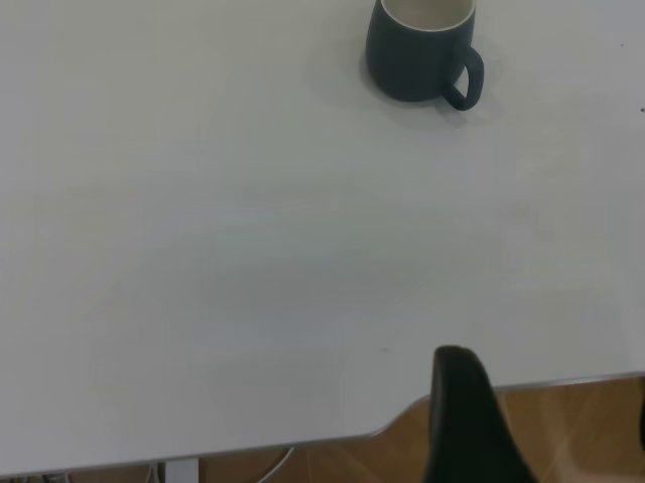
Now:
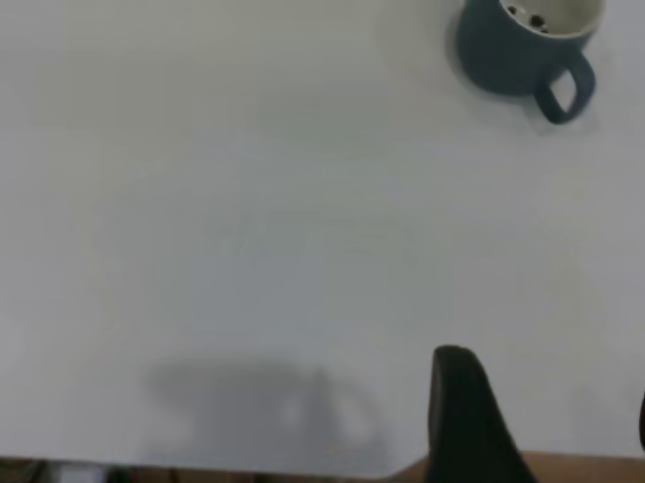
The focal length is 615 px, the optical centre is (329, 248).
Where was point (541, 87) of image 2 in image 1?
[446, 86]
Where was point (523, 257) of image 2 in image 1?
[461, 224]
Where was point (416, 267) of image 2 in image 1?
[368, 247]
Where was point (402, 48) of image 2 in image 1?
[323, 80]
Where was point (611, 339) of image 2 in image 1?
[556, 280]
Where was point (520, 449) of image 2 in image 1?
[496, 389]
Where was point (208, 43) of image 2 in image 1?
[157, 101]
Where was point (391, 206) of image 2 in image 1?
[336, 201]
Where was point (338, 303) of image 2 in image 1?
[302, 288]
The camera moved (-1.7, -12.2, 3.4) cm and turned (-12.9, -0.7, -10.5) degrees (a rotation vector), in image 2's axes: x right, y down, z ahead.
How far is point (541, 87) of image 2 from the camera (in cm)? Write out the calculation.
Match in image 1: (446, 86)
Lens distortion: small
Corrected for the turn = (446, 86) rotated by (12.9, 0.7, 10.5) degrees = (508, -46)
Disparity in y = -46 - 87 = -133 px
Pixels from centre = -46 - 248 = -294 px
Depth = (focal length · move down - pixels from centre · move ahead) / disparity = (615 · (-12.2) - (-294) · 3.4) / (-133) = (-7503 - (-999.6)) / (-133) = -6503.4 / (-133) = 48.9 cm
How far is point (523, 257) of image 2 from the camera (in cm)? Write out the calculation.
Match in image 1: (461, 224)
Lens distortion: small
Corrected for the turn = (461, 224) rotated by (12.9, 0.7, 10.5) degrees = (488, 109)
Disparity in y = 109 - 257 = -148 px
Pixels from centre = 109 - 248 = -139 px
Depth = (focal length · move down - pixels from centre · move ahead) / disparity = (615 · (-12.2) - (-139) · 3.4) / (-148) = (-7503 - (-472.6)) / (-148) = -7030.4 / (-148) = 47.5 cm
